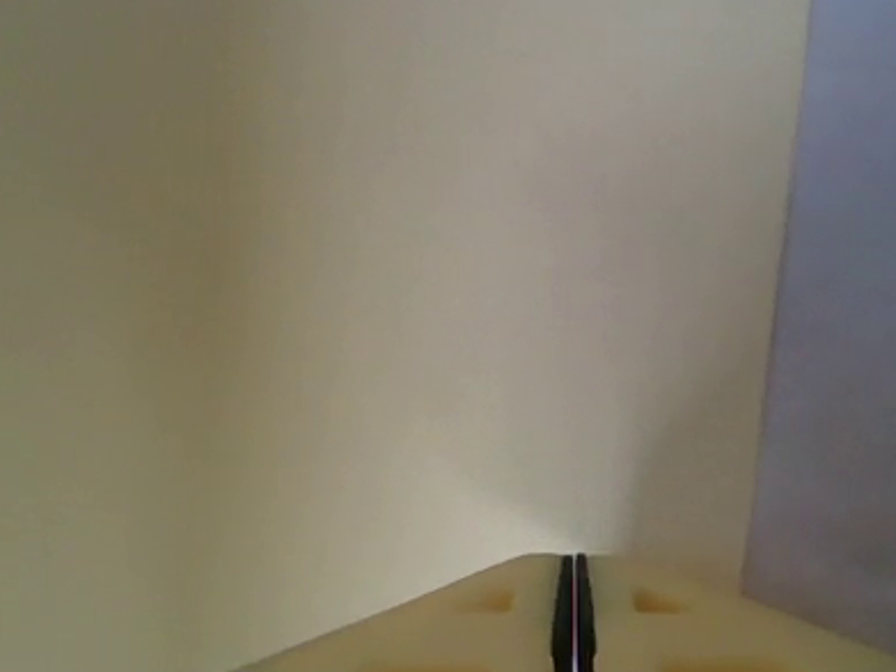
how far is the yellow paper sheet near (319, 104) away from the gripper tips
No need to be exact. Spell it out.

seven centimetres

